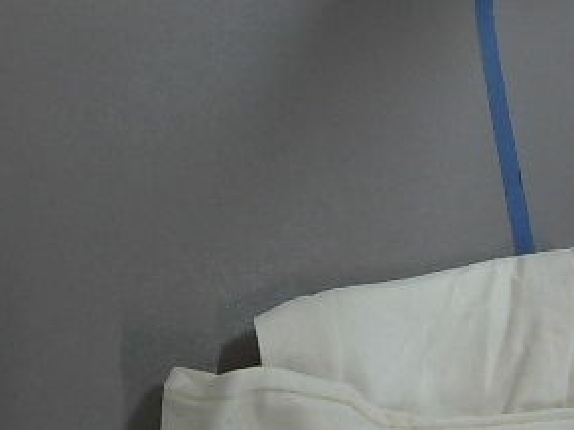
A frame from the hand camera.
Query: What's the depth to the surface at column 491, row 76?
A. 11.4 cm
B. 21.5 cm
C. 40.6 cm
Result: C
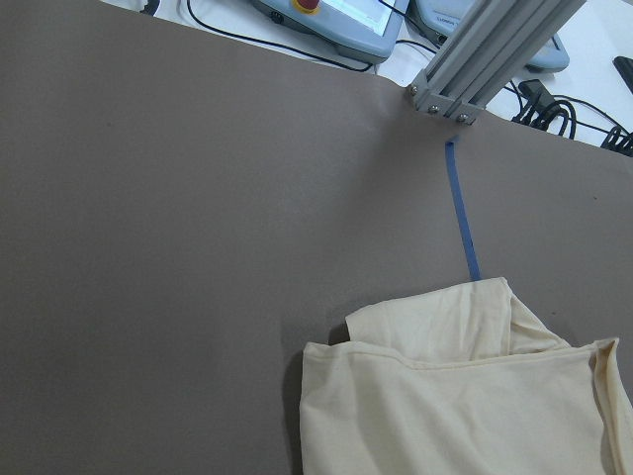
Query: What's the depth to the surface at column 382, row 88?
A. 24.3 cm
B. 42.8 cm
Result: B
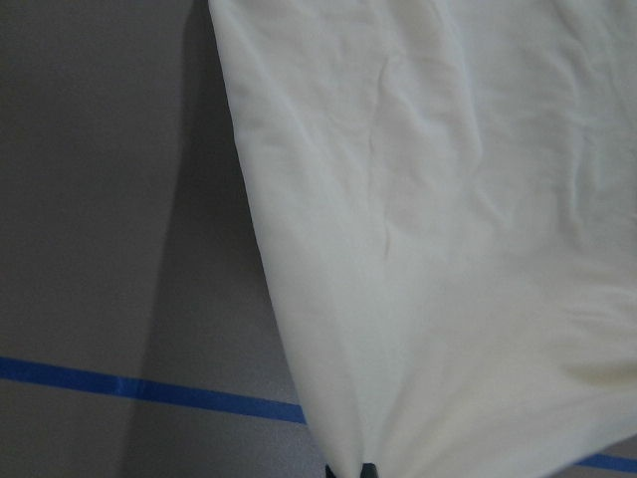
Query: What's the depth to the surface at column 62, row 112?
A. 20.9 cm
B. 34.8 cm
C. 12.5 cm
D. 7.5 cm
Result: A
